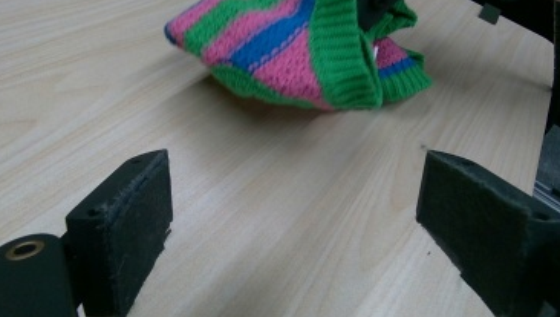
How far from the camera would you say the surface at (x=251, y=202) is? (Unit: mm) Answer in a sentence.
It's 167 millimeters away.
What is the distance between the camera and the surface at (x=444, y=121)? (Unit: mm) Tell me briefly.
Roughly 245 millimeters.
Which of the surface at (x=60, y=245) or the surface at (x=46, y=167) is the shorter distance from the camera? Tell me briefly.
Closer: the surface at (x=60, y=245)
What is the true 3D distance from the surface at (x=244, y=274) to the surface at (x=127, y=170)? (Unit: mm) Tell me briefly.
Estimated: 84 millimeters.
